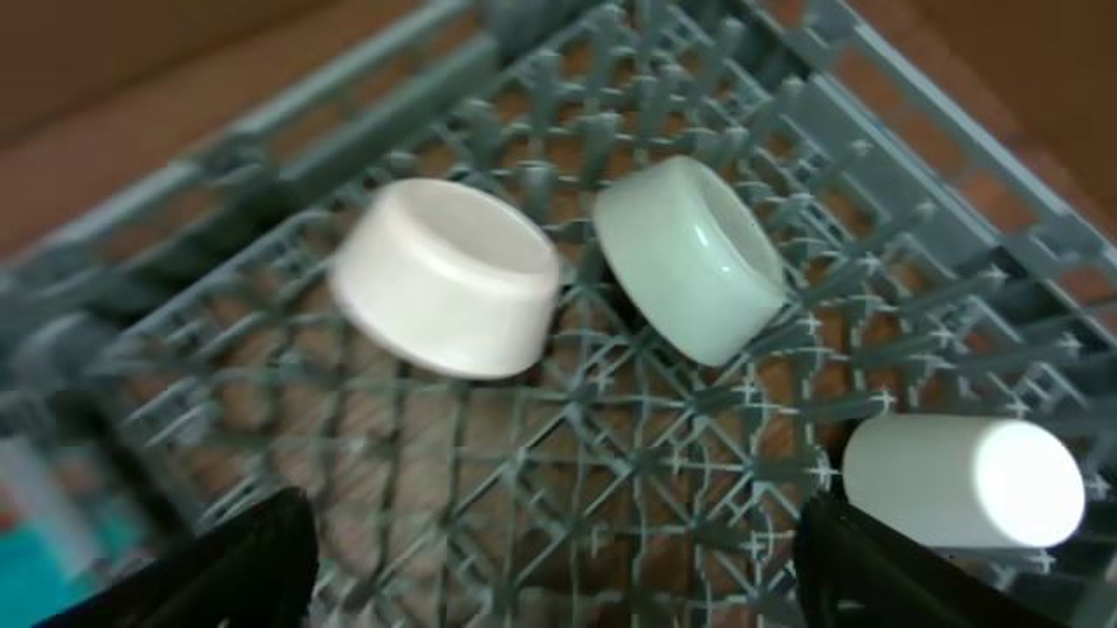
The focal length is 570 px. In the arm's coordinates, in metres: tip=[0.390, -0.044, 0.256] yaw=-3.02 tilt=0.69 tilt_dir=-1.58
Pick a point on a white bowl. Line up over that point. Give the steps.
White bowl: pixel (444, 278)
Spot straight below the gripper: (508, 475)
Gap right in the picture ≈ -0.034 m
Gap up in the picture ≈ 0.087 m
Picture right, in the arm's axes = (cos(yaw), sin(yaw)) = (cos(-3.02), sin(-3.02)) = (-0.993, -0.121)
Picture up, in the arm's axes = (-sin(yaw), cos(yaw)) = (0.121, -0.993)
Move = gap right × picture right + gap up × picture up = -0.034 × (-0.993, -0.121) + 0.087 × (0.121, -0.993) = (0.044, -0.082) m
Goal = tip + move = (0.390, -0.044) + (0.044, -0.082) = (0.434, -0.126) m
Length of the move = √(0.044² + (-0.082)²) = 0.093 m
Lined up to begin with (within 0.02 m)? 0.093 ≥ 0.02, so no
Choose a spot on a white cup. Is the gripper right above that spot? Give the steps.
White cup: pixel (969, 480)
Spot straight below the gripper: (508, 475)
Gap right in the picture ≈ 0.207 m
Gap up in the picture ≈ 0.001 m
Picture right, in the arm's axes = (cos(yaw), sin(yaw)) = (cos(-3.02), sin(-3.02)) = (-0.993, -0.121)
Picture up, in the arm's axes = (-sin(yaw), cos(yaw)) = (0.121, -0.993)
Move = gap right × picture right + gap up × picture up = 0.207 × (-0.993, -0.121) + 0.001 × (0.121, -0.993) = (-0.205, -0.026) m
Goal = tip + move = (0.390, -0.044) + (-0.205, -0.026) = (0.185, -0.070) m
Length of the move = √((-0.205)² + (-0.026)²) = 0.207 m
Lined up (within 0.02 m)? 0.207 ≥ 0.02, so no
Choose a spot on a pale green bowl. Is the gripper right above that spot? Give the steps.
Pale green bowl: pixel (688, 259)
Spot straight below the gripper: (508, 475)
Gap right in the picture ≈ 0.077 m
Gap up in the picture ≈ 0.099 m
Picture right, in the arm's axes = (cos(yaw), sin(yaw)) = (cos(-3.02), sin(-3.02)) = (-0.993, -0.121)
Picture up, in the arm's axes = (-sin(yaw), cos(yaw)) = (0.121, -0.993)
Move = gap right × picture right + gap up × picture up = 0.077 × (-0.993, -0.121) + 0.099 × (0.121, -0.993) = (-0.064, -0.108) m
Goal = tip + move = (0.390, -0.044) + (-0.064, -0.108) = (0.326, -0.152) m
Length of the move = √((-0.064)² + (-0.108)²) = 0.126 m
Lined up (within 0.02 m)? 0.126 ≥ 0.02, so no
